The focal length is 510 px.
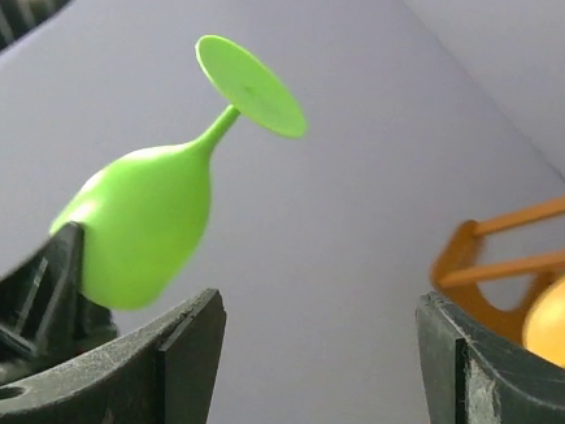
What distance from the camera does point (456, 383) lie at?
98 millimetres

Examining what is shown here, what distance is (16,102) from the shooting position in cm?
70.8

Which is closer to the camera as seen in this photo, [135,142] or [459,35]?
[135,142]

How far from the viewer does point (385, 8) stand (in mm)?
823

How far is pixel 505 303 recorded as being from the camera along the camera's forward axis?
684 mm

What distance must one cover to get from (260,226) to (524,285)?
39.2 cm

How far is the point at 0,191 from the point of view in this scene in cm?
69.6

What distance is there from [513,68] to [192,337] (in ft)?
2.586

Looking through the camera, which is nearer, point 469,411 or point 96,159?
point 469,411

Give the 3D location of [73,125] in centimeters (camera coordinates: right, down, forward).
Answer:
(-27.6, -11.4, 71.8)

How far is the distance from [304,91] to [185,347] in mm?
702

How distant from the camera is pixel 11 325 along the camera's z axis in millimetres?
333

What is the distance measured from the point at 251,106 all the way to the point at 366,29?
1.972ft

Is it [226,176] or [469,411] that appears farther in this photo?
[226,176]

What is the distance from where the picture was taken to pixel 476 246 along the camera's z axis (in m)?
0.602

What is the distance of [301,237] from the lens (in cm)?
76.4

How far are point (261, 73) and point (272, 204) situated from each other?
47.0 cm

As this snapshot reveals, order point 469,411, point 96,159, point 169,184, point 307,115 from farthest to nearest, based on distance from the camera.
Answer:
point 307,115, point 96,159, point 169,184, point 469,411

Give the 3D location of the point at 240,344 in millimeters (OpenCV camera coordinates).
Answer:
(-59, 189, 734)

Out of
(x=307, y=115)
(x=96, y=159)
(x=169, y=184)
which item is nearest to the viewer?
(x=169, y=184)

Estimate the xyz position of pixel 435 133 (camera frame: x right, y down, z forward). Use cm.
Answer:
(25.2, -12.9, 82.3)

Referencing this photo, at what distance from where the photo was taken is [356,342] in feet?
2.514

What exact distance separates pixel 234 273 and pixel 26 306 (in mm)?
421
